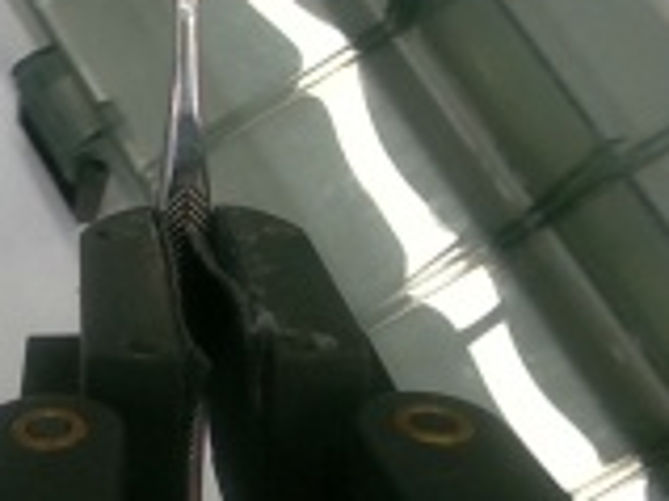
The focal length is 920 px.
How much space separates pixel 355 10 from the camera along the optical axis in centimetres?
19.7

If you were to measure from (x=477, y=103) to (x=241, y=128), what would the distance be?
4.5 centimetres

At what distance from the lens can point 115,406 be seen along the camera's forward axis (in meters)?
0.076

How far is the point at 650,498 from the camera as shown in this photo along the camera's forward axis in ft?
0.600

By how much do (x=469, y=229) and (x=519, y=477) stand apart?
12.0cm

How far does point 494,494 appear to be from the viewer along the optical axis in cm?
7.0

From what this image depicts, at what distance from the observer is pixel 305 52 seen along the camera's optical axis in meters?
0.195

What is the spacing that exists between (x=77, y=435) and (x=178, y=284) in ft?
0.099

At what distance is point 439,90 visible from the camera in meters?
0.195

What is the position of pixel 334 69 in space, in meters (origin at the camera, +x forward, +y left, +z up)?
(0.195, 0.001, 0.037)

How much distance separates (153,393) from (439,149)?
12.5 centimetres

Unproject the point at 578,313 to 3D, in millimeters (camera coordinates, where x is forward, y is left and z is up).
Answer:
(188, -44, -12)

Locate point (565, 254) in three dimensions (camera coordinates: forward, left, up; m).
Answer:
(0.189, -0.042, -0.001)

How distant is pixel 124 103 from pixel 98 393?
0.124m

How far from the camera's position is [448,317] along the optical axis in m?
0.187

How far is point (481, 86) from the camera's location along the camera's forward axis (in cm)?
18.2

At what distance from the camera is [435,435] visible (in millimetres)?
77
